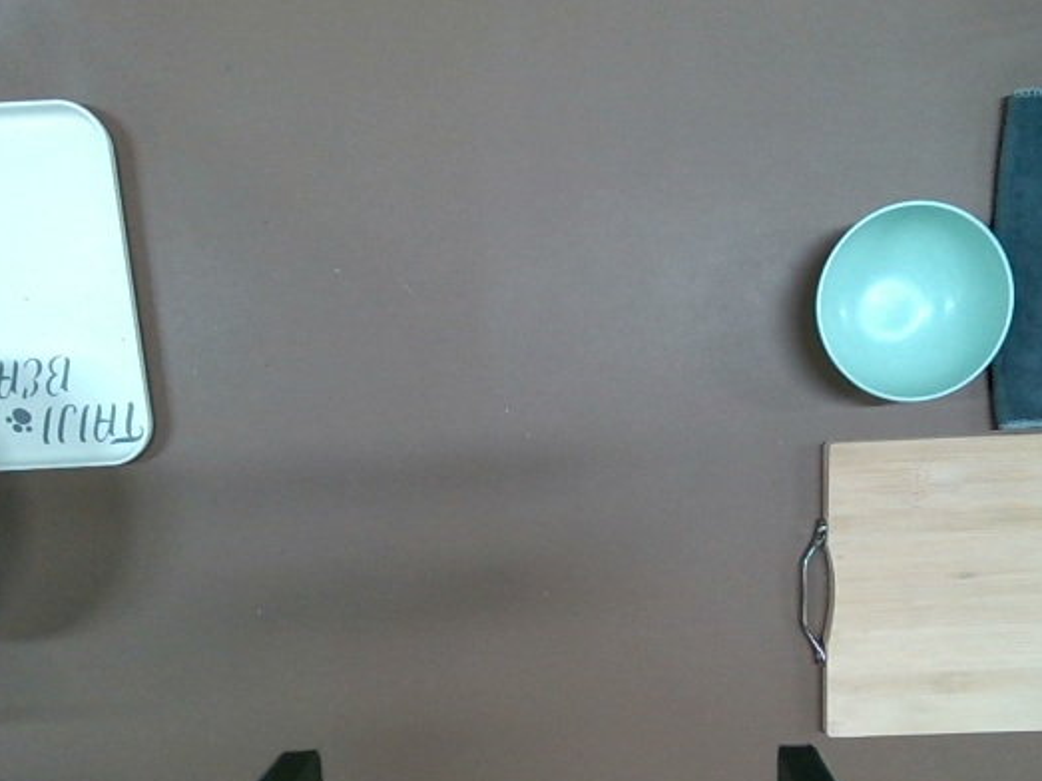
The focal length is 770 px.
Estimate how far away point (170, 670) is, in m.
0.627
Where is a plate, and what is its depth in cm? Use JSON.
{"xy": [52, 351], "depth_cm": 58.6}
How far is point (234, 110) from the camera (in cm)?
56.0
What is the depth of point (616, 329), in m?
0.578
